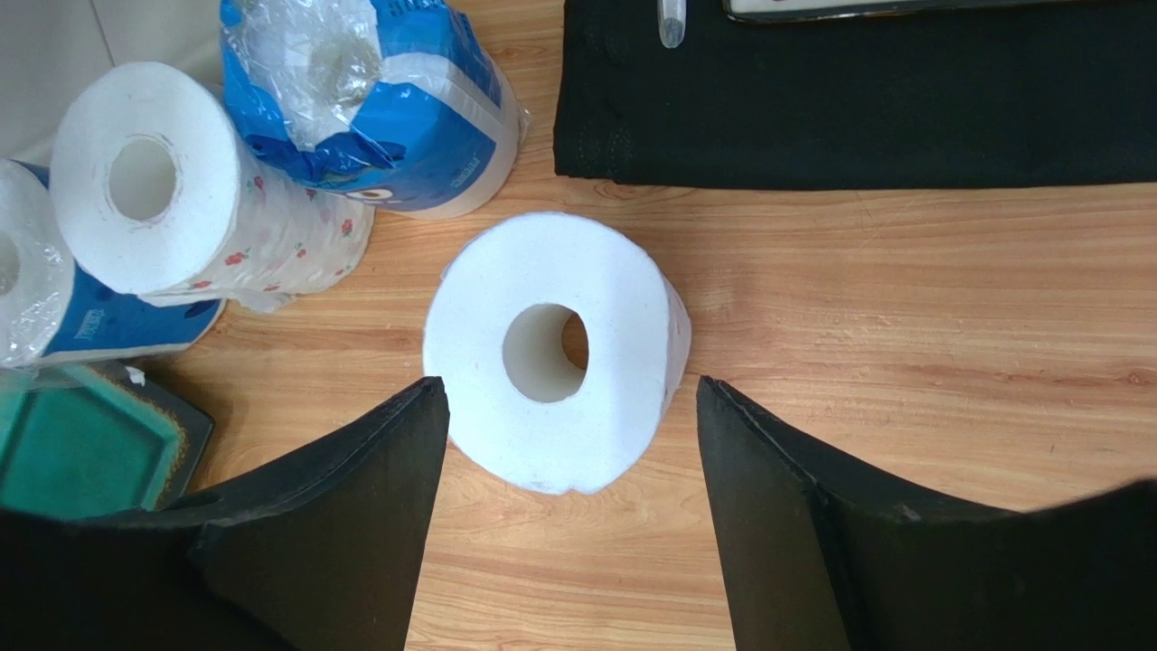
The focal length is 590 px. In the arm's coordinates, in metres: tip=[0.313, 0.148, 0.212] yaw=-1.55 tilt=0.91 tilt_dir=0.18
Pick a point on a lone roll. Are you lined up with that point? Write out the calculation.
Lone roll: at (611, 299)
Where the gripper would land if lowered straight down: (613, 369)
Gap right in the image ≈ 0.000 m
Gap up in the image ≈ 0.028 m
Image right, in the arm's axes = (cos(yaw), sin(yaw)) = (cos(-1.55), sin(-1.55)) = (0.021, -1.000)
Image up, in the arm's axes = (-sin(yaw), cos(yaw)) = (1.000, 0.021)
Move = gap right * image right + gap up * image up = 0.000 * (0.021, -1.000) + 0.028 * (1.000, 0.021) = (0.028, 0.001) m
Goal = tip + move = (0.313, 0.148) + (0.028, 0.001) = (0.341, 0.149) m
Distance to move = sqrt(0.028^2 + 0.001^2) = 0.028 m
Lined up (within 0.02 m)? 0.028 >= 0.02, so no
